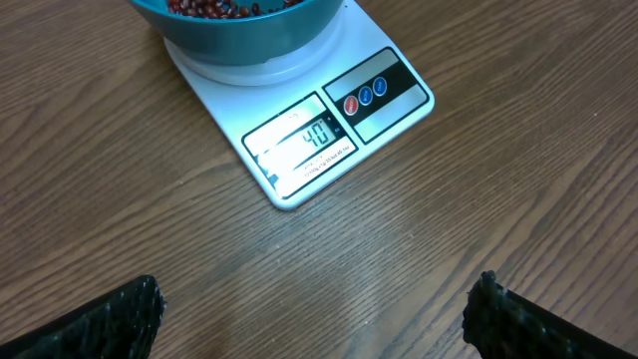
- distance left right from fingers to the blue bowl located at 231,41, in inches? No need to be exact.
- The lateral move that lines the hand up with the blue bowl located at 231,41 is 2 inches left.
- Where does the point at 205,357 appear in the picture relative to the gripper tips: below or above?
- In the picture, the point at 205,357 is below the gripper tips.
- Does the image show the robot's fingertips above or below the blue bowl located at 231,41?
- The robot's fingertips appear below the blue bowl located at 231,41 in the image.
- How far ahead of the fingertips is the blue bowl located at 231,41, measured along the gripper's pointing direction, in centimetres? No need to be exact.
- The remaining forward travel before the fingers are even with the blue bowl located at 231,41 is 13 centimetres.
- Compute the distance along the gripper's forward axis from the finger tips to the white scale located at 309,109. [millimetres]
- Ignoring sideways offset, the white scale located at 309,109 is ahead of the fingertips along the gripper's pointing direction by 171 millimetres.
